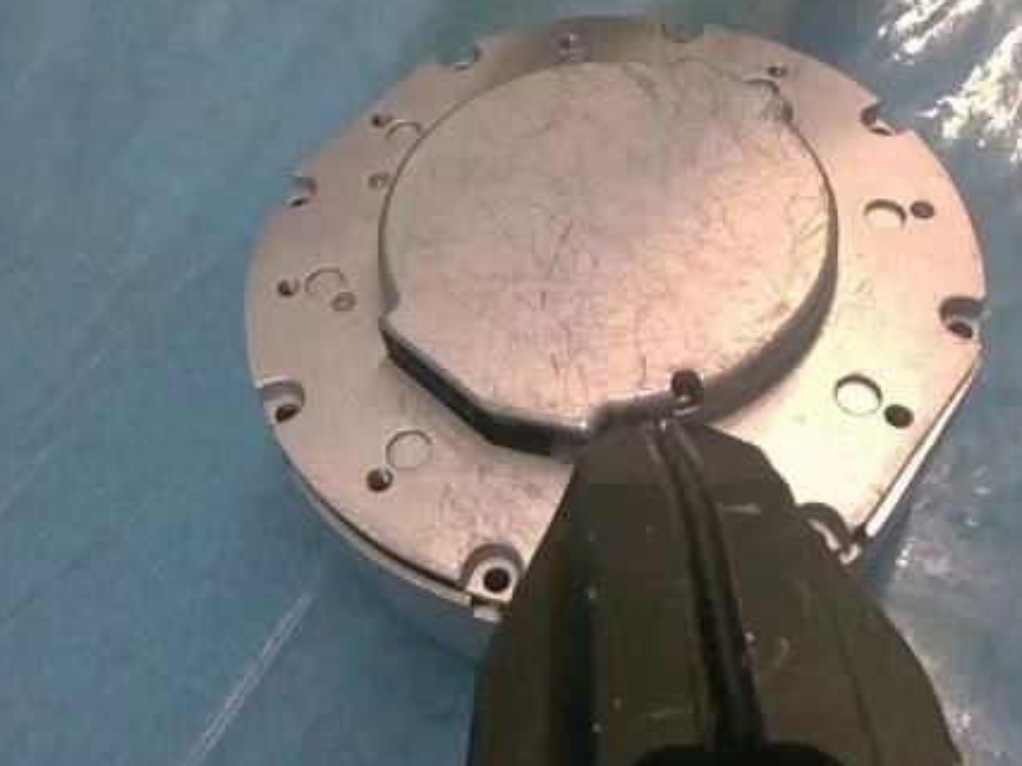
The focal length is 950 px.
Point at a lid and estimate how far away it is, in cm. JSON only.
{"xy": [611, 252], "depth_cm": 12.0}
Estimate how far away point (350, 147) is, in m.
0.143
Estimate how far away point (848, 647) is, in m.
0.064
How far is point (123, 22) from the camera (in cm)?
24.0
